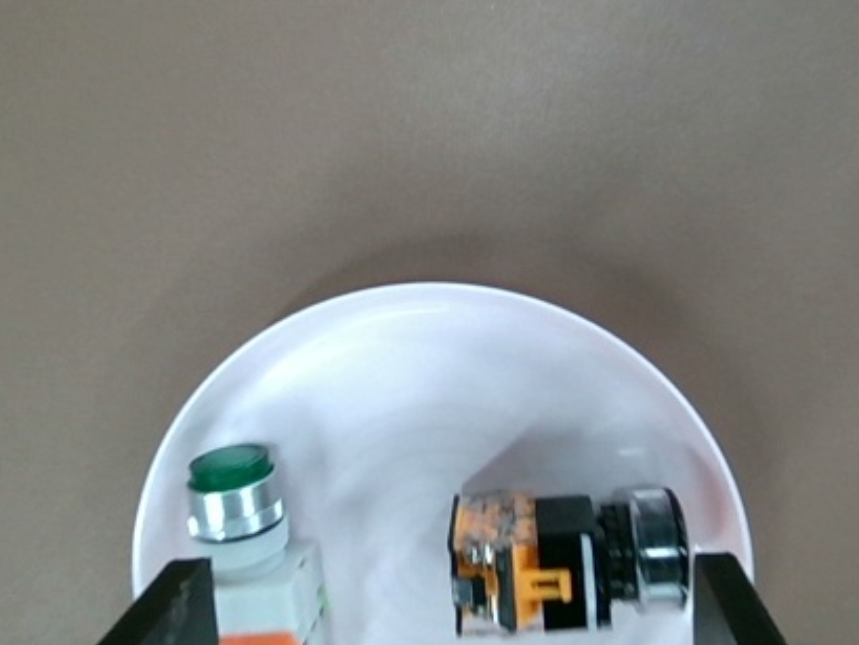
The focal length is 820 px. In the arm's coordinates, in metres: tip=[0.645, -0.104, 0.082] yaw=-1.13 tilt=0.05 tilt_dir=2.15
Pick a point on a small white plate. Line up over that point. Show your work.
Small white plate: at (397, 398)
Going straight down, the gripper lands at: (483, 430)
Gap right in the picture ≈ -0.027 m
Gap up in the picture ≈ 0.011 m
Picture right, in the arm's axes = (cos(yaw), sin(yaw)) = (cos(-1.13), sin(-1.13)) = (0.427, -0.904)
Picture up, in the arm's axes = (-sin(yaw), cos(yaw)) = (0.904, 0.427)
Move = gap right × picture right + gap up × picture up = -0.027 × (0.427, -0.904) + 0.011 × (0.904, 0.427) = (-0.002, 0.029) m
New position = tip + move = (0.645, -0.104) + (-0.002, 0.029) = (0.643, -0.075) m
Length of the move = √((-0.002)² + 0.029²) = 0.029 m
Already lined up (within 0.02 m)? 0.029 ≥ 0.02, so no
